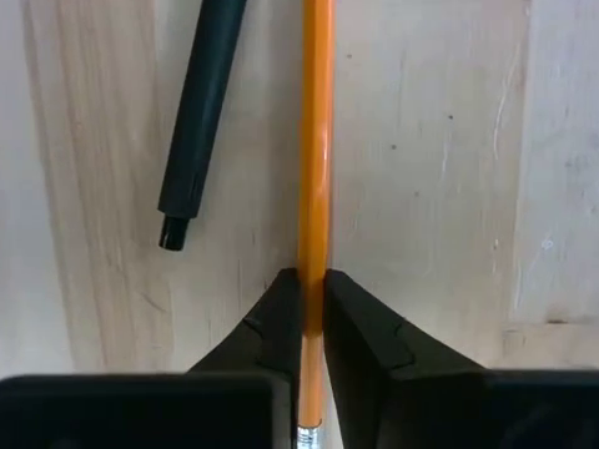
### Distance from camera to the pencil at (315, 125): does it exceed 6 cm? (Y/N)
Y

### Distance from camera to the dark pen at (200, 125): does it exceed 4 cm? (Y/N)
Y

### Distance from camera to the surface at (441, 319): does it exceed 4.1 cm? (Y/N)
Y

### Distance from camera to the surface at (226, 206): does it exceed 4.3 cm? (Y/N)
Y

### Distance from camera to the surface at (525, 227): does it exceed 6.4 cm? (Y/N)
Y

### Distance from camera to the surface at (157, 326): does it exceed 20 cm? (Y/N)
N

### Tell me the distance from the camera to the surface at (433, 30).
It's roughly 8.9 cm from the lens.

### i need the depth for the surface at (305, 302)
It's about 9.6 cm away.

